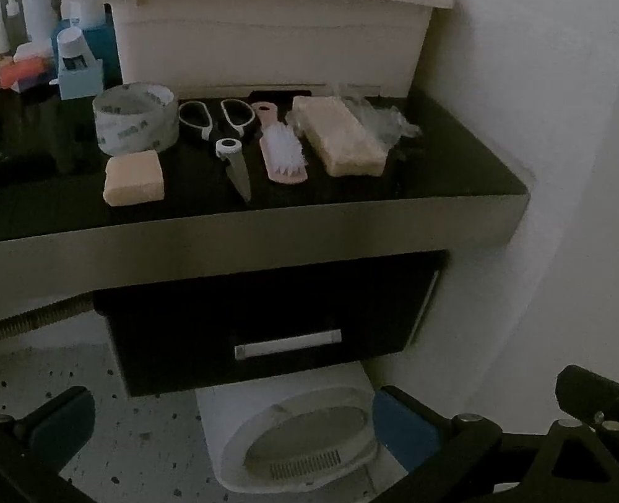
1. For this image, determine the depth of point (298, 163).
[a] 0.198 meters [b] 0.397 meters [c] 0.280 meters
[b] 0.397 meters
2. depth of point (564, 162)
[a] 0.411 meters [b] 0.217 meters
[a] 0.411 meters
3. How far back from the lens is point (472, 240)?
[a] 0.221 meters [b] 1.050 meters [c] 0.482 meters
[c] 0.482 meters
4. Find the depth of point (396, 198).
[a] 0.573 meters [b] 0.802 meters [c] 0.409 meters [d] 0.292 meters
[c] 0.409 meters
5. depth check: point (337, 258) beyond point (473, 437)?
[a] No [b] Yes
[b] Yes
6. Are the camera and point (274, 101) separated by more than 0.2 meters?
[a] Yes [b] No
[a] Yes
